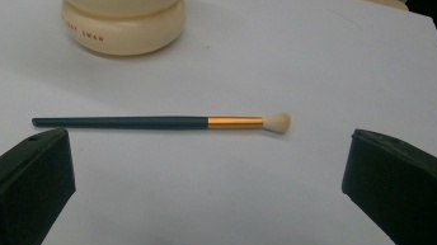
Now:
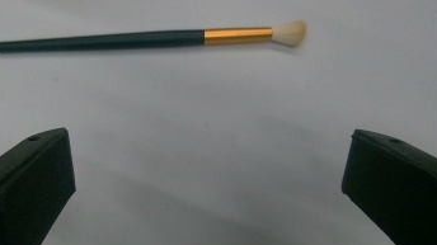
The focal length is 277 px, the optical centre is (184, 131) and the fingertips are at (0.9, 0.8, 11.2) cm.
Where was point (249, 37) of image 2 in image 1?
[244, 124]
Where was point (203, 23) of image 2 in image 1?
[208, 112]
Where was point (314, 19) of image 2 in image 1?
[297, 114]
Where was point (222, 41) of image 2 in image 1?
[223, 126]
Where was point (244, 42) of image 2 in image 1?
[240, 128]
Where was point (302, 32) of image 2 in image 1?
[288, 121]
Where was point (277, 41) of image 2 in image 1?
[267, 128]
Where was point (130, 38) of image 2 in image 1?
[147, 120]
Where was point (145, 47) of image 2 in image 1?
[159, 128]
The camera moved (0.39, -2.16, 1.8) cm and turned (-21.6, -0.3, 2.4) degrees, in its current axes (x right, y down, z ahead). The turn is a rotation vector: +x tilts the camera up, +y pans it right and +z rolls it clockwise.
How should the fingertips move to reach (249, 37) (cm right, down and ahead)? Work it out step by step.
Same point in image 1: (244, 124)
Lens distortion: small
With the camera's turn undone = (244, 124) rotated by (21.6, 0.3, -2.4) degrees = (248, 10)
Disparity in y = 10 - 37 = -27 px
Pixels from centre = 10 - 131 = -121 px
Depth = (focal length · move down - pixels from centre · move ahead) / disparity = (277 · (-2.16) - (-121) · 1.8) / (-27) = (-598.32 - (-217.8)) / (-27) = -380.52 / (-27) = 14.1 cm
Right of the camera = (x - centre x) · depth / focal length = (249 - 184) · 14.1 / 277 = 3.3 cm
Down from the camera = (y - centre y) · depth / focal length = (37 - 131) · 14.1 / 277 = -4.8 cm
Offset = (right, down, depth) - fingertips = (3.3, -4.8, 14.1) - (0.9, 0.8, 11.2) = (2.4, -5.6, 2.9) cm
Between the fingers? no
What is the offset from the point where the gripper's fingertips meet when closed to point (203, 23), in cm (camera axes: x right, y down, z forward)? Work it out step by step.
Same point in image 1: (208, 112)
Lens distortion: small
With the camera's turn undone = (208, 112) rotated by (21.6, 0.3, -2.4) degrees = (209, -2)
Disparity in y = -2 - 23 = -25 px
Pixels from centre = -2 - 131 = -133 px
Depth = (focal length · move down - pixels from centre · move ahead) / disparity = (277 · (-2.16) - (-133) · 1.8) / (-25) = (-598.32 - (-239.4)) / (-25) = -358.92 / (-25) = 14.4 cm
Right of the camera = (x - centre x) · depth / focal length = (203 - 184) · 14.4 / 277 = 1.0 cm
Down from the camera = (y - centre y) · depth / focal length = (23 - 131) · 14.4 / 277 = -5.6 cm
Offset = (right, down, depth) - fingertips = (1.0, -5.6, 14.4) - (0.9, 0.8, 11.2) = (0.1, -6.4, 3.2) cm
Between the fingers? no
